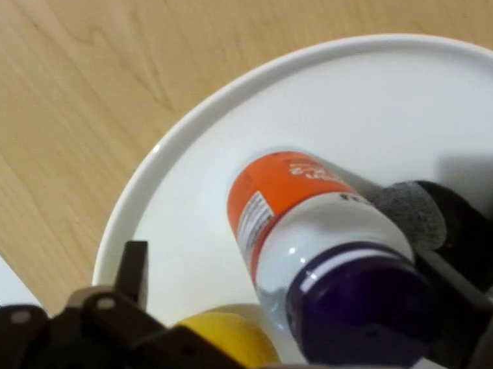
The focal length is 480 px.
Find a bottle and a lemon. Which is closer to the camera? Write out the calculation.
Bottle: at (345, 293), depth ≈ 13.2 cm
Lemon: at (227, 330), depth ≈ 21.4 cm
Compare the depths: 13.2 < 21.4
Answer: bottle
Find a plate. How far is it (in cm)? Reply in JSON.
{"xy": [412, 106], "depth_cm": 21.7}
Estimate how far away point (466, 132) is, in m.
0.223
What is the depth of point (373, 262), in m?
0.132
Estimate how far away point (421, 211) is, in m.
0.210
